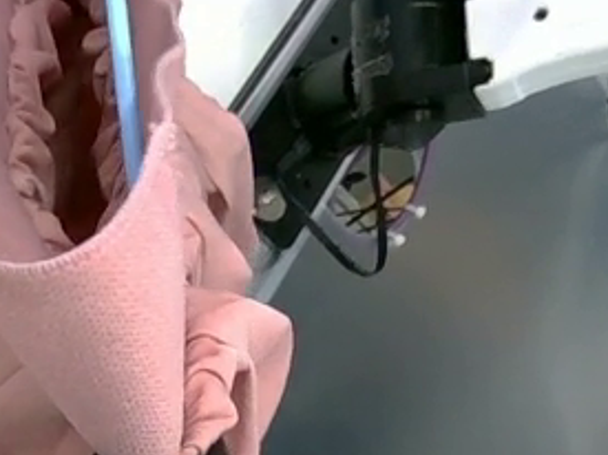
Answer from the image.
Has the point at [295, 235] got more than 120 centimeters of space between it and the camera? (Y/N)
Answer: N
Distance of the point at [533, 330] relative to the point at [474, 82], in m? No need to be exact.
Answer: ~0.32 meters
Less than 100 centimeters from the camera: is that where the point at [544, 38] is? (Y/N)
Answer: Y
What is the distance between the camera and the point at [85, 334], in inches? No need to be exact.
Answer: ~4 inches
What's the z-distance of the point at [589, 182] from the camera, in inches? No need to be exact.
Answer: ~31 inches
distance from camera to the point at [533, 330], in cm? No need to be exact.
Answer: ~73 centimeters
